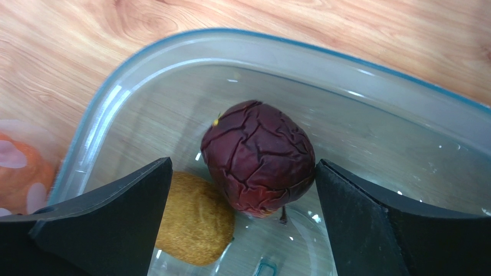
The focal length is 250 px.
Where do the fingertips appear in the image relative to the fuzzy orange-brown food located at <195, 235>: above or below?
above

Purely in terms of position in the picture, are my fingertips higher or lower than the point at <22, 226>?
higher

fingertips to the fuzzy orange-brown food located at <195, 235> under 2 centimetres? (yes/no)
no

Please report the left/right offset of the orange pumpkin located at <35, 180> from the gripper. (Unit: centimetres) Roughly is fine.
17 centimetres to the left

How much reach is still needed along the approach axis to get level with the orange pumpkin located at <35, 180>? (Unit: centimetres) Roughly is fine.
approx. 2 centimetres

